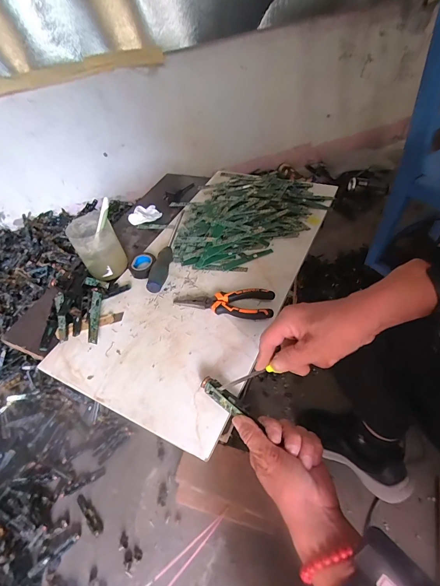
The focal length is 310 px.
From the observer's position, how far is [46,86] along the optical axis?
101.1cm

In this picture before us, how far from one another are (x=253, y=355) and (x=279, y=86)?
3.272 feet

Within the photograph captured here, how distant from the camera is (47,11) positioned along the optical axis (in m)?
0.92

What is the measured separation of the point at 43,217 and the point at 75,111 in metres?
0.46

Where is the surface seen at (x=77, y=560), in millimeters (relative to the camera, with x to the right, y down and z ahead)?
(-296, 558, 650)

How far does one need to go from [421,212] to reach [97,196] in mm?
1195

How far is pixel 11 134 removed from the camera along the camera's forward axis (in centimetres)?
110.9

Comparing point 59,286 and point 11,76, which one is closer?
point 59,286

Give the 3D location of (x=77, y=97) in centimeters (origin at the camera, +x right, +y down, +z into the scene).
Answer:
(-48.2, -66.1, 105.5)

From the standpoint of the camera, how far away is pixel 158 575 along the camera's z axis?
0.61 metres

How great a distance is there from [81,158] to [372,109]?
1.09m

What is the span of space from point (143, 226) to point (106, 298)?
0.692ft

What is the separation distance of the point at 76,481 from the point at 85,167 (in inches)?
43.06

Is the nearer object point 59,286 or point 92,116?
point 59,286

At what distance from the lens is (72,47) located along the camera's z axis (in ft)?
3.21

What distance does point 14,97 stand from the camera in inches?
40.26

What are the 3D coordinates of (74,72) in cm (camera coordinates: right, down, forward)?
(-47.3, -71.9, 101.8)

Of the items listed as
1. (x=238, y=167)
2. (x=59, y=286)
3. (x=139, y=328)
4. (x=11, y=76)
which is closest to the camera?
(x=139, y=328)

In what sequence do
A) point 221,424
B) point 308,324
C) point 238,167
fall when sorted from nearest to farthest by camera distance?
point 308,324, point 221,424, point 238,167

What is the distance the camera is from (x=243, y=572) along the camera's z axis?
611 millimetres

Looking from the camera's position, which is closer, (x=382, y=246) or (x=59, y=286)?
(x=59, y=286)

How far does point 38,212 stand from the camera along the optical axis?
4.318 ft

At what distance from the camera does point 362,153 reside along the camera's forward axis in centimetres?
122.4
